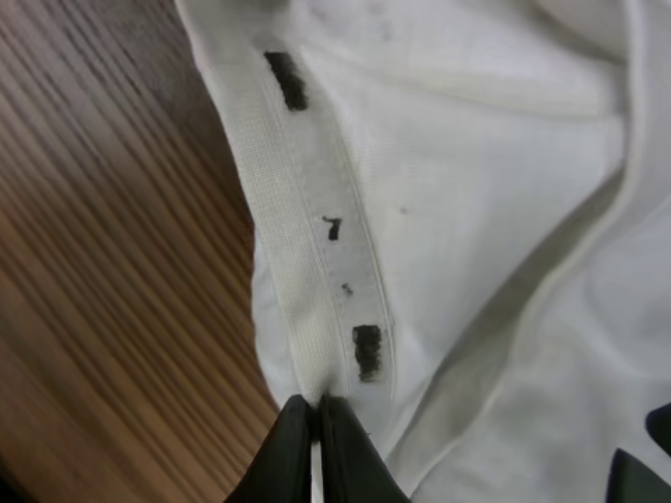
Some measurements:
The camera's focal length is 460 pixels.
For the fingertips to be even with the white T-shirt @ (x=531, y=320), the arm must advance five centimetres.
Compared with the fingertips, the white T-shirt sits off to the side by six centimetres right.
